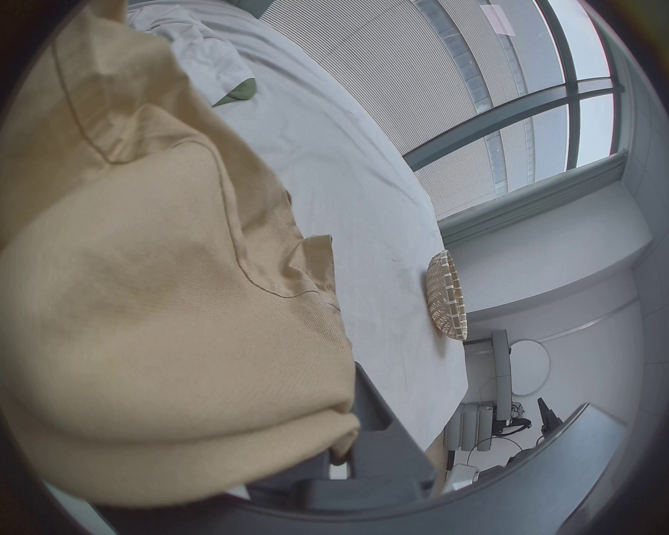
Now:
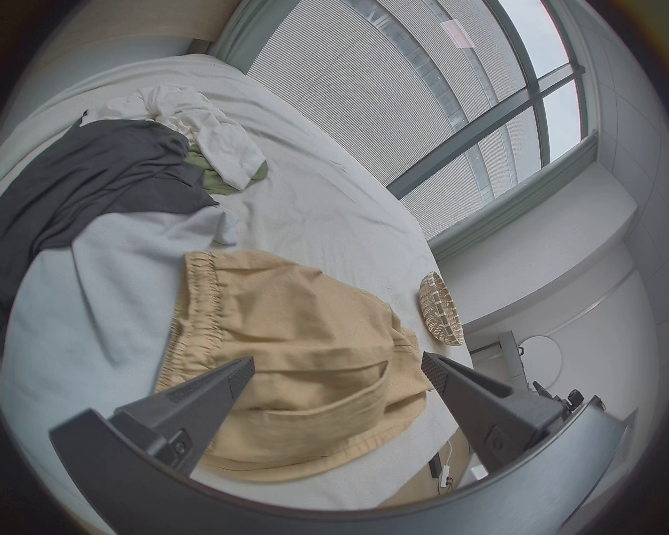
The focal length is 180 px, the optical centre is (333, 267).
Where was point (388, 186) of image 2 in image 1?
[402, 155]
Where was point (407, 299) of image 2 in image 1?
[413, 277]
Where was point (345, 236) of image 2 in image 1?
[347, 185]
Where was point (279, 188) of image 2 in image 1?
[267, 112]
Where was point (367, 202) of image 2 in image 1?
[379, 161]
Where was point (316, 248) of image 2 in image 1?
[304, 189]
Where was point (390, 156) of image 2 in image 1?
[409, 124]
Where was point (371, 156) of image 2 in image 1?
[388, 120]
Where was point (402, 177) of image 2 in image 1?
[417, 150]
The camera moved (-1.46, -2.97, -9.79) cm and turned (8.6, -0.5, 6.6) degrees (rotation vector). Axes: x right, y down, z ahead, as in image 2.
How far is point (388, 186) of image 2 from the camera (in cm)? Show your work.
Same point in image 1: (402, 155)
Lens distortion: too large to triangulate
Estimated depth ≈ 141.0 cm
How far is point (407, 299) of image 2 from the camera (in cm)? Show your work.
Same point in image 1: (413, 277)
Lens distortion: small
Without the rotation = (413, 277) rotated by (-8.6, 0.5, -6.6) degrees = (418, 295)
Disparity in x = 418 - 407 = 11 px
Pixels from centre = 418 - 333 = 85 px
Depth = (focal length * move right - pixels from centre * move ahead) / disparity = (180 * (-1.46) - 85 * (-9.79)) / 11 = (-262.8 - (-832.15)) / 11 = 569.35 / 11 = 51.8 cm
